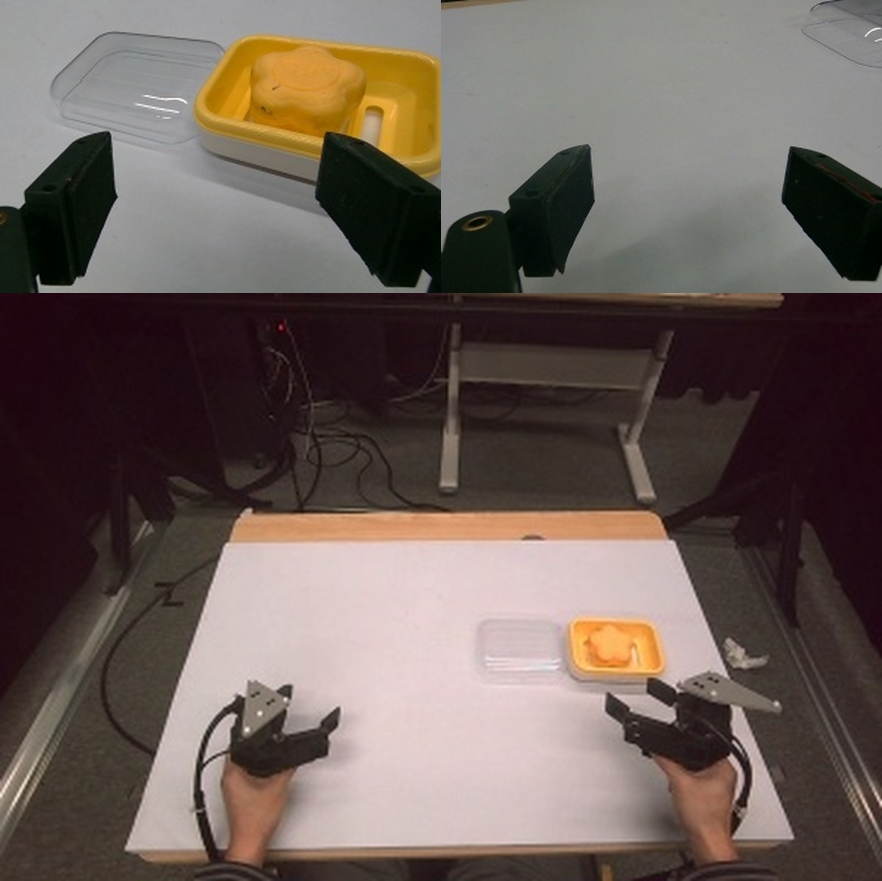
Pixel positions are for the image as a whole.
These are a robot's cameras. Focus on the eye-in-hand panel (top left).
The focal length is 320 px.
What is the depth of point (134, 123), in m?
0.238
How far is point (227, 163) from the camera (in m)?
0.200
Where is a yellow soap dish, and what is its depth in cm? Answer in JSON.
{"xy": [424, 103], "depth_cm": 17.9}
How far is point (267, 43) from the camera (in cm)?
22.2
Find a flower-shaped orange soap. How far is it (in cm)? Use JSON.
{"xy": [305, 87], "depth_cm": 16.8}
